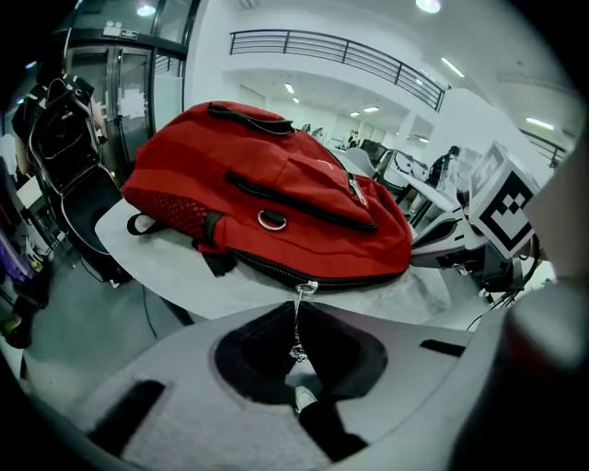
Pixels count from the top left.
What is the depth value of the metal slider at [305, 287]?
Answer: Roughly 13 centimetres.
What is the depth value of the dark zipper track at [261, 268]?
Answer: Roughly 12 centimetres.
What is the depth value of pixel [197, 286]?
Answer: Roughly 11 centimetres.
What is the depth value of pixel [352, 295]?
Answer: Roughly 13 centimetres.
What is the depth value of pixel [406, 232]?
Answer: Roughly 22 centimetres.
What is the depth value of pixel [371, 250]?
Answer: Roughly 16 centimetres.
